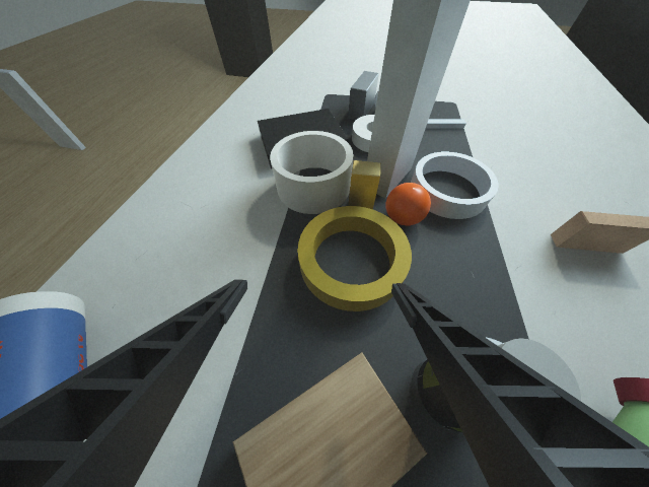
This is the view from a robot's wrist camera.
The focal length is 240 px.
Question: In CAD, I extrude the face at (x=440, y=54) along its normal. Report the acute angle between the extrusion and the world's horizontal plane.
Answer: approx. 0 degrees

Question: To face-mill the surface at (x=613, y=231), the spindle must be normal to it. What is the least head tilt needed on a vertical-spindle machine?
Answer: approx. 89 degrees

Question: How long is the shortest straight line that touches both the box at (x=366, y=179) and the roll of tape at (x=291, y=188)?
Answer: approx. 0.4 cm

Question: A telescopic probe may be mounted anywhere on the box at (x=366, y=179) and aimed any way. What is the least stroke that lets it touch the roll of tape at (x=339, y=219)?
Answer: approx. 1.1 cm

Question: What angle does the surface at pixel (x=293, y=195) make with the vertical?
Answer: approx. 0 degrees

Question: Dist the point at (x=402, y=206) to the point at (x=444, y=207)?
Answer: approx. 6.2 cm

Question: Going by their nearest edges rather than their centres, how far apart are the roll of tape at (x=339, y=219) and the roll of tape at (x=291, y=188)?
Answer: approx. 1.8 cm

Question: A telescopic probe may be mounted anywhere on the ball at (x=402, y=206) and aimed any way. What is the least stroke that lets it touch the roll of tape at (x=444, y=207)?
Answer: approx. 1.0 cm

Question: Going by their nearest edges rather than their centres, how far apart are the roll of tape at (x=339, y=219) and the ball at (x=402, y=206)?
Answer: approx. 0.8 cm

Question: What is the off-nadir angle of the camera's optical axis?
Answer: approx. 35 degrees

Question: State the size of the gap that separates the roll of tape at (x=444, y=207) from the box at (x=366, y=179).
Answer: approx. 5.2 cm

